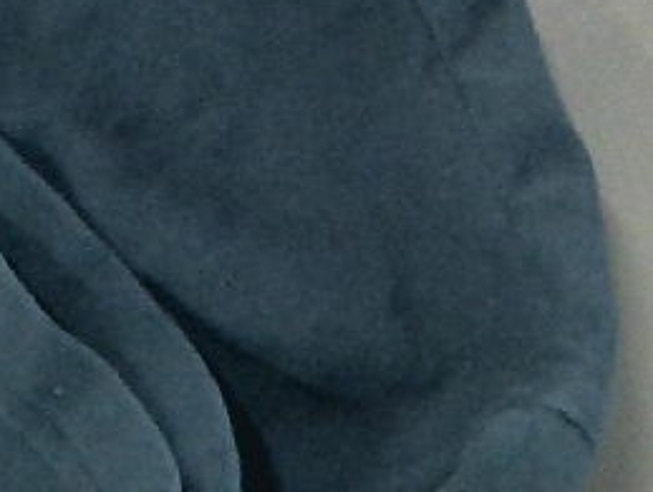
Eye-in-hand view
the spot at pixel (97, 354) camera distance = 0.20 metres
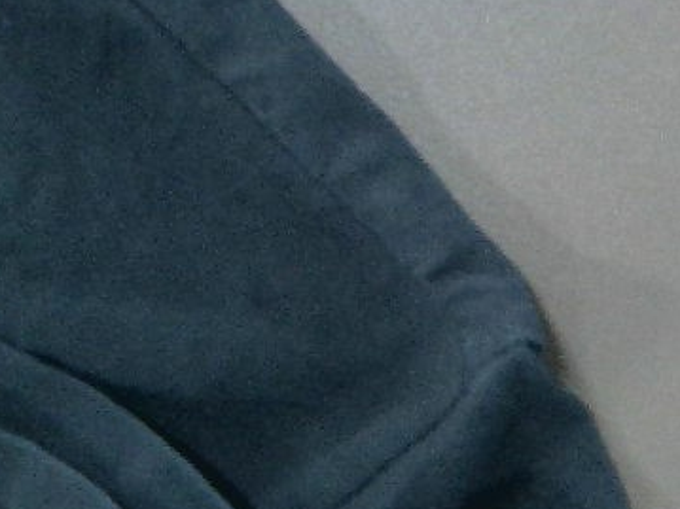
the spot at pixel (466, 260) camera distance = 0.15 metres
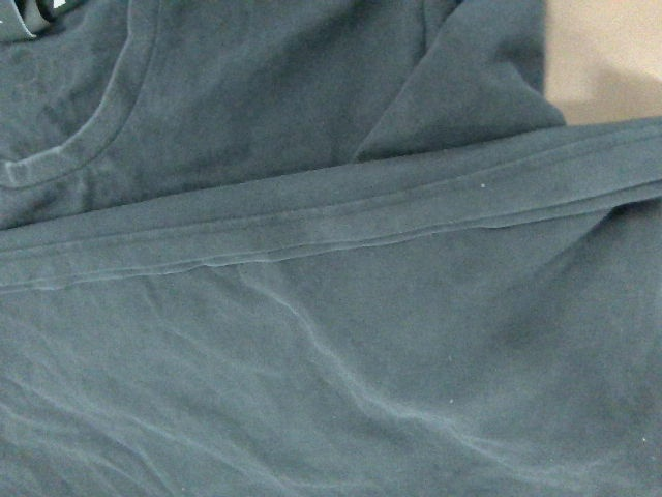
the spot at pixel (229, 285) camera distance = 0.26 metres
